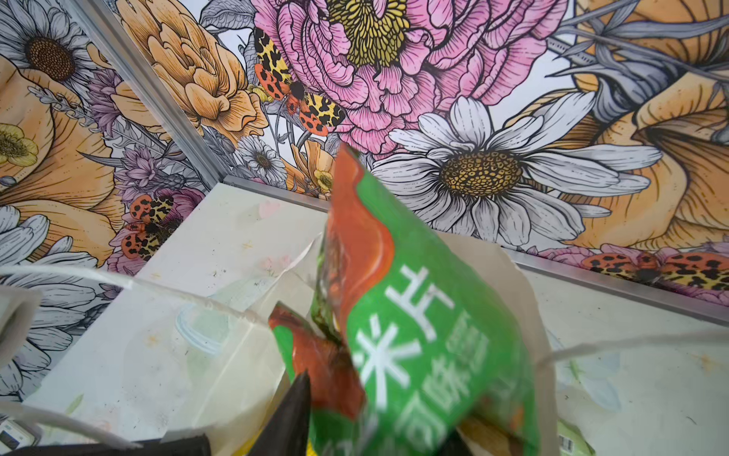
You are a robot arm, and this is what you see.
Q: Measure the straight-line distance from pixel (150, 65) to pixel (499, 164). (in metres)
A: Approximately 0.644 metres
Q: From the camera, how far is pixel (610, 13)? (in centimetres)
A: Approximately 19.9 centimetres
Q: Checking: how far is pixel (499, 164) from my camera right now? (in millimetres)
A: Approximately 332 millimetres
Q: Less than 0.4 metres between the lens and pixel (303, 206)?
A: No
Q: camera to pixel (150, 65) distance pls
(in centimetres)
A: Approximately 49.0 centimetres
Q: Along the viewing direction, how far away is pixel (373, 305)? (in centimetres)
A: Approximately 6.8 centimetres
